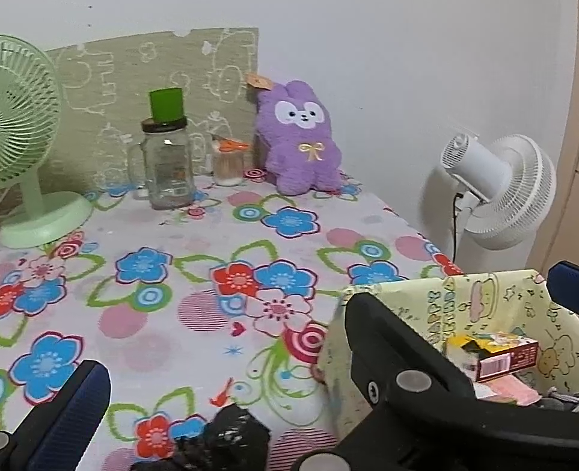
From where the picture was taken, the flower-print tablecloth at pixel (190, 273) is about 418 mm away.
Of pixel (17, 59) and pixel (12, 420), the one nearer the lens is pixel (12, 420).
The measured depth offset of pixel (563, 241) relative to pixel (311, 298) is 640 mm.
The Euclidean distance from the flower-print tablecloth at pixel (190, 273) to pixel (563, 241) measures 1235 mm.
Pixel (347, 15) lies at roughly 641 mm from the camera.
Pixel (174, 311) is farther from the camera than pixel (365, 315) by 262 mm.
